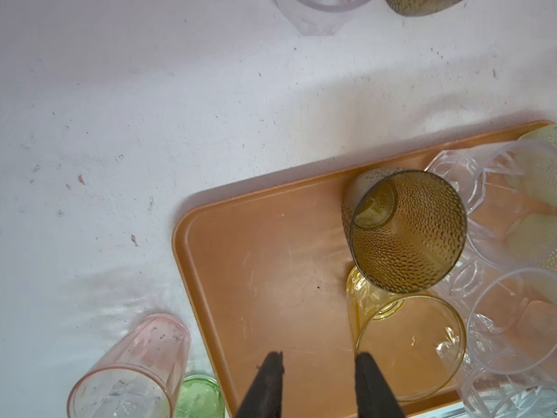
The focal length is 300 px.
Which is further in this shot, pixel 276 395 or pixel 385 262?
pixel 385 262

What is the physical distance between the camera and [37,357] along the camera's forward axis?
0.325 metres

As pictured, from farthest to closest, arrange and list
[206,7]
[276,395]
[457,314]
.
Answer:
[206,7] > [457,314] > [276,395]

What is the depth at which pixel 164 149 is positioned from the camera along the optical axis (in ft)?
0.895

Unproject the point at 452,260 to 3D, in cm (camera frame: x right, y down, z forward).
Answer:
(11.5, 3.2, 18.4)

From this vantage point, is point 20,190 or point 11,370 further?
point 11,370

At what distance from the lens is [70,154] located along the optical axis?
0.277 metres

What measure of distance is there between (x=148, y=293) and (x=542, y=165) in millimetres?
346

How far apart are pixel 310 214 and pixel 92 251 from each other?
200mm

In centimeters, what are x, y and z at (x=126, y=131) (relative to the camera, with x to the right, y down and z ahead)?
(-12.4, -6.2, 27.0)

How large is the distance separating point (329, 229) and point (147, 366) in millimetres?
176

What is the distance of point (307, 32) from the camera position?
0.800 ft

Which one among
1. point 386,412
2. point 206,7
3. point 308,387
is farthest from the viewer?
point 308,387

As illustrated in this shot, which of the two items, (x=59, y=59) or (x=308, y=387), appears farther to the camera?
(x=308, y=387)

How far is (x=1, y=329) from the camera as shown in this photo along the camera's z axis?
12.54 inches

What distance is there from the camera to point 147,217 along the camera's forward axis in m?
0.288

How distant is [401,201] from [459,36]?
0.144m

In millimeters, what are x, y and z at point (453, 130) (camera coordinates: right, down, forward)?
(164, -69, 259)

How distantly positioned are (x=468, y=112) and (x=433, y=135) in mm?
38

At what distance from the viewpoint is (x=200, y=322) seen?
29.8cm

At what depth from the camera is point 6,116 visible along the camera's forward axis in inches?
10.69

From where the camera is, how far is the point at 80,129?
27.2cm

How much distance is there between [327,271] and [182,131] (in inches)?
6.99
